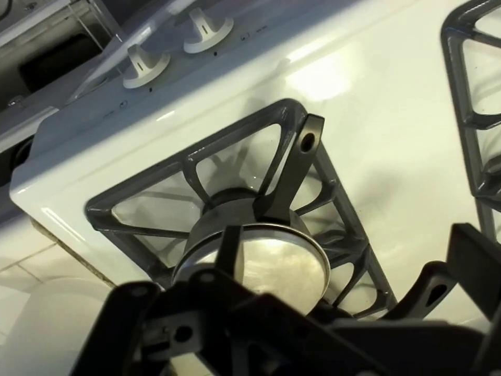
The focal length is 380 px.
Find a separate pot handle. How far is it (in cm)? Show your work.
Position in the image: (419, 298)
Edges: (410, 288), (433, 307)
Span in pixels = sqrt((433 - 410)^2 + (307 - 288)^2) = 30 px
Physical span: about 2.8 cm
Depth = focal length * physical span / span in pixels = 380 * 2.8 / 30 = 35.5 cm
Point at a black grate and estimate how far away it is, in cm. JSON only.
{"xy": [189, 156], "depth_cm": 38.4}
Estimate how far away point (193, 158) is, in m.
0.39
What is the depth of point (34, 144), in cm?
42.2
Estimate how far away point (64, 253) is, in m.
0.44
